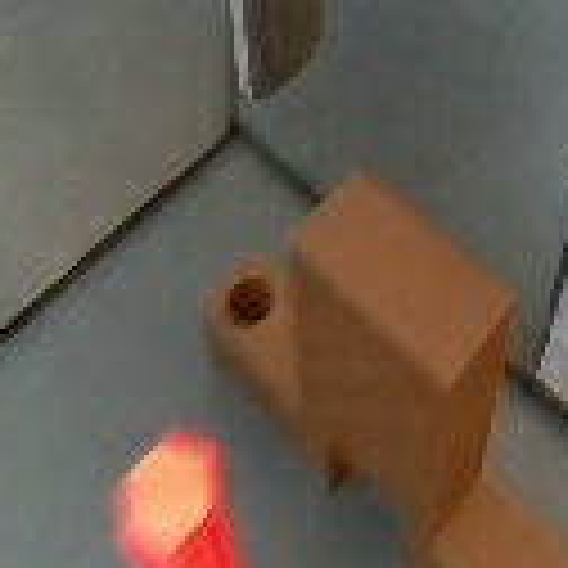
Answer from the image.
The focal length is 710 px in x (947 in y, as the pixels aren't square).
Operator: Is the distance from the camera to the surface at (92, 317) smaller than the distance from the camera to the surface at (453, 565)? Reply YES or NO.
Robot: NO
Operator: How far does the surface at (60, 389) lie from the point of view of this shot?
Robot: 31.2 centimetres
Operator: how about the surface at (394, 462), is it farther than 12 centimetres from the camera
Reply YES or NO.
Robot: YES
Operator: Camera-to-surface at (322, 236) range?
Robot: 20.5 centimetres
